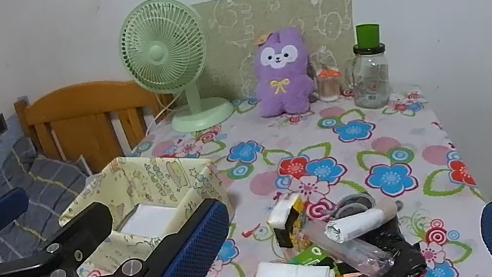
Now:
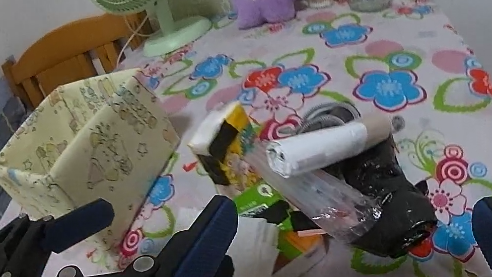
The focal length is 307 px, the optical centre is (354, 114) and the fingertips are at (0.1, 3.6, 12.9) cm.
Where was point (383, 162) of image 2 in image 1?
[392, 232]
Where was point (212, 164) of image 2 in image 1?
[284, 234]
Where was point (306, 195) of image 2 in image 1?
[350, 252]
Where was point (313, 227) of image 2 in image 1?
[353, 271]
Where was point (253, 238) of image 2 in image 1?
out of view
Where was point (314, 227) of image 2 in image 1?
[354, 271]
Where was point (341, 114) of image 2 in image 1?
[364, 201]
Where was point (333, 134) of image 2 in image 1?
[364, 216]
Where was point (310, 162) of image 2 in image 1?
[353, 233]
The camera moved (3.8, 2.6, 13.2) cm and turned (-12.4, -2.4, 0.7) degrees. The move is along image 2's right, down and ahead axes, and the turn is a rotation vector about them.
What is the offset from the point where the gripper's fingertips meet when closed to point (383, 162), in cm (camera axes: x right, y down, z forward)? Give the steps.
Match in image 1: (392, 232)
Lens distortion: too large to triangulate
Depth ~ 21.7 cm
Right of the camera = (x - centre x) * depth / focal length = (383 - 354) * 21.7 / 307 = 2.0 cm
Down from the camera = (y - centre y) * depth / focal length = (162 - 114) * 21.7 / 307 = 3.4 cm
From the fingertips = (right, down, depth) - fingertips = (2.0, 3.4, 21.7) - (0.1, 3.6, 12.9) = (1.9, -0.2, 8.8) cm
Between the fingers? no
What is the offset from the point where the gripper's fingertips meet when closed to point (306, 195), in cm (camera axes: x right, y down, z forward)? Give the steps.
Match in image 1: (350, 252)
Lens distortion: significant, but it mostly cancels in the depth
With the camera's turn undone = (350, 252) rotated by (12.4, 2.4, -0.7) degrees = (364, 178)
Parallax in x = 364 - 306 = 58 px
Pixels from centre = 364 - 354 = 10 px
Depth = (focal length * move right - pixels from centre * move ahead) / parallax = (307 * 3.8 - 10 * 13.2) / 58 = (1166.6 - 132) / 58 = 1034.6 / 58 = 17.8 cm
Right of the camera ~ -2.9 cm
Down from the camera ~ 4.9 cm
From the fingertips = (right, down, depth) - fingertips = (-2.9, 4.9, 17.8) - (0.1, 3.6, 12.9) = (-3.0, 1.3, 4.9) cm
Between the fingers? no
